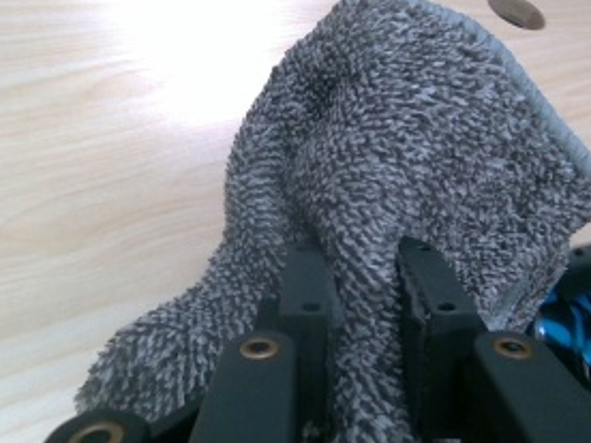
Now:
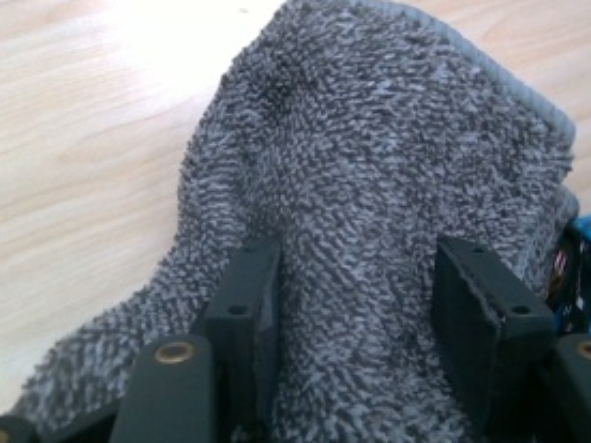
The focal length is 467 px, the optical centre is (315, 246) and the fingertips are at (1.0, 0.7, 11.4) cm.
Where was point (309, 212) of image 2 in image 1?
[334, 208]
